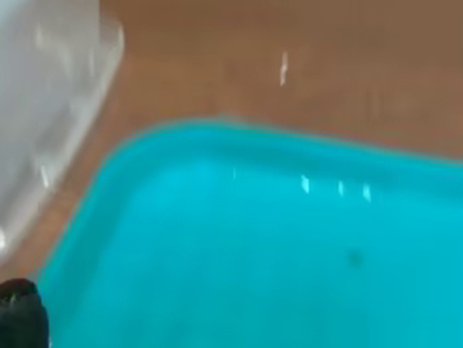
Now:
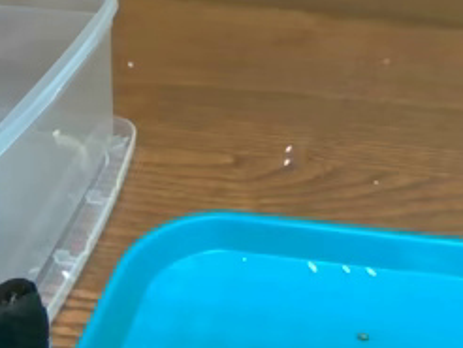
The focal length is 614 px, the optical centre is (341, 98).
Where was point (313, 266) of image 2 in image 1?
[305, 184]
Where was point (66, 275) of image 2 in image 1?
[46, 181]
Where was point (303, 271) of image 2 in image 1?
[295, 189]
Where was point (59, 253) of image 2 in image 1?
[39, 156]
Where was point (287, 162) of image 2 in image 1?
[282, 80]
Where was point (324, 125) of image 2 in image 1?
[322, 43]
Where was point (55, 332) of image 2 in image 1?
[33, 237]
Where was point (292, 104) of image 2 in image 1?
[289, 20]
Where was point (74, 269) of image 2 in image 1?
[55, 175]
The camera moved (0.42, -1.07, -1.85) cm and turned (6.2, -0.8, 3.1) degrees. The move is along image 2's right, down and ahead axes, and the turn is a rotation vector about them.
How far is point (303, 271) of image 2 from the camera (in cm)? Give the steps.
In image 1: (295, 189)
Lens distortion: small
With the camera's turn undone = (295, 189) rotated by (-6.2, 0.8, -3.1) degrees = (310, 260)
Parallax in y = 260 − 271 = -11 px
Pixels from centre = 260 − 98 = 162 px
Depth = (focal length × move down − pixels from centre × move ahead) ÷ parallax = (614 × (-1.07) − 162 × (-1.85)) ÷ (-11) = (-656.98 − (-299.7)) ÷ (-11) = -357.28 ÷ (-11) = 32.5 cm
